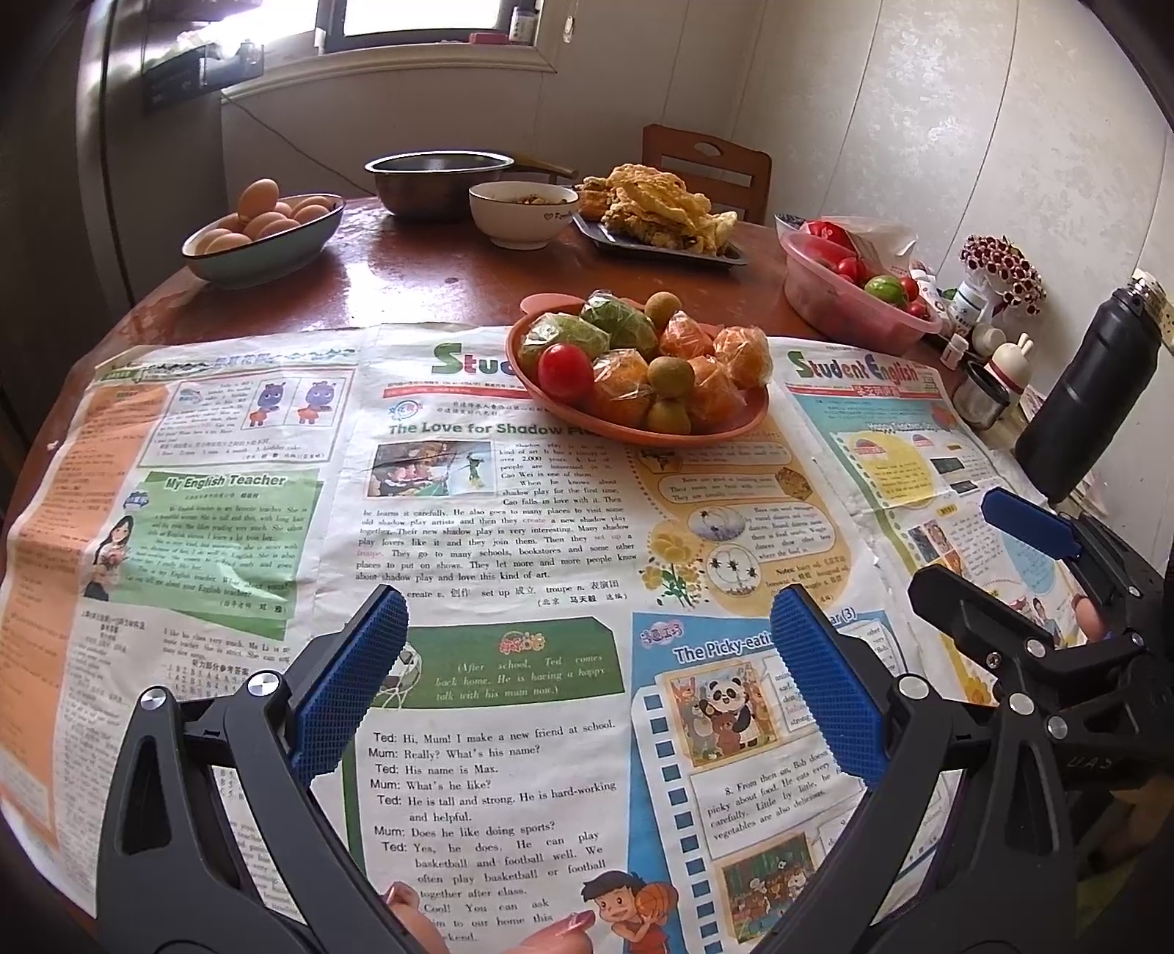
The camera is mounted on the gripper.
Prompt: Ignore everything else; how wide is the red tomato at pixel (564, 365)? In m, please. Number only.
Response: 0.027

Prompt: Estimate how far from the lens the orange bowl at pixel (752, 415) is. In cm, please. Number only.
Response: 24.5

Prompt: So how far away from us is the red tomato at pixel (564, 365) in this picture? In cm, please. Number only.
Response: 21.1

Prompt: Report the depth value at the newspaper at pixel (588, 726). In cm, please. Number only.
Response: 14.2

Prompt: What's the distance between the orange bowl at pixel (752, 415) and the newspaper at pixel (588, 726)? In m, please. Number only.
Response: 0.185

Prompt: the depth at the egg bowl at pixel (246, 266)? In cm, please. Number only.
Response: 29.0

